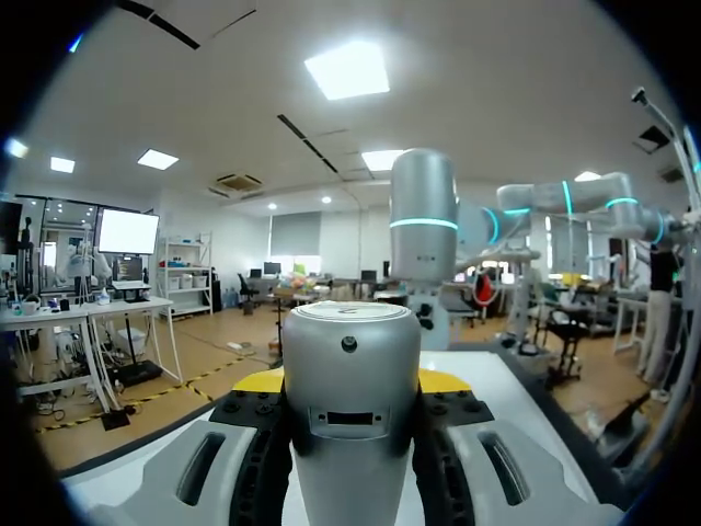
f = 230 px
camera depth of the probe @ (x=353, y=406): 0.07 metres.
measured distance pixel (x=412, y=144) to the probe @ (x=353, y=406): 3.19 metres.
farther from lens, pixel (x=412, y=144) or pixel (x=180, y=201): Pixel (x=180, y=201).
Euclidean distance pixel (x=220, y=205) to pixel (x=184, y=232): 1.20 metres.
